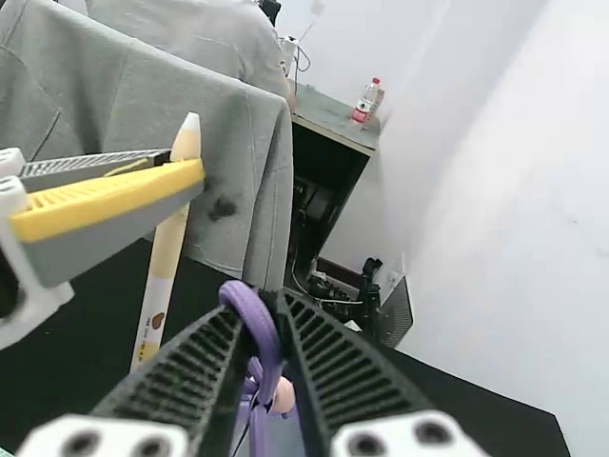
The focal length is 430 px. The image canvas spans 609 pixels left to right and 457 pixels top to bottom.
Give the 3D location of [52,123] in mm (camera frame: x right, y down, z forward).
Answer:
(-411, -169, 723)

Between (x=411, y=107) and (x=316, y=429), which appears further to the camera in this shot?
(x=411, y=107)

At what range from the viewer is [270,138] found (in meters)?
0.762

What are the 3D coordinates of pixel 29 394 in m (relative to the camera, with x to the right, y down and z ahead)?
(-0.248, 0.158, 0.396)

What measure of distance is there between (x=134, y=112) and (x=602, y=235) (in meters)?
0.836

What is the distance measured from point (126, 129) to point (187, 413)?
71.0 cm

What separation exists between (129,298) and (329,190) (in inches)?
61.44

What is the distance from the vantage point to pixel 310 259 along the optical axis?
6.870ft

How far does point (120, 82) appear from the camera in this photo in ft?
2.261

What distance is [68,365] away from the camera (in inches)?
17.09

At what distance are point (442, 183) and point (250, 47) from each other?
0.994m

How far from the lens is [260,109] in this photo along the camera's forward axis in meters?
0.740

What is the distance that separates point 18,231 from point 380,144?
181.7cm

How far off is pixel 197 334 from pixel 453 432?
61 millimetres

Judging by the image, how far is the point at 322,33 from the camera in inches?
73.76

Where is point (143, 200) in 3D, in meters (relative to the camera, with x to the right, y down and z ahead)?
(-0.057, -0.009, 0.159)

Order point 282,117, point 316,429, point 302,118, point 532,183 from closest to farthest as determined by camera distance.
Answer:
point 316,429
point 282,117
point 532,183
point 302,118

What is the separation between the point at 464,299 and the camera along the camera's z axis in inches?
44.43

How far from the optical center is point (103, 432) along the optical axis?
7.3 centimetres

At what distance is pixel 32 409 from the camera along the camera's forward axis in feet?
1.267

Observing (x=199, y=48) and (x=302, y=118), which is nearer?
(x=199, y=48)

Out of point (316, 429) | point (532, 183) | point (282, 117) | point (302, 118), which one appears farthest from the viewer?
point (302, 118)

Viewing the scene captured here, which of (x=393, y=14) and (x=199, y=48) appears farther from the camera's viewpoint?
(x=393, y=14)
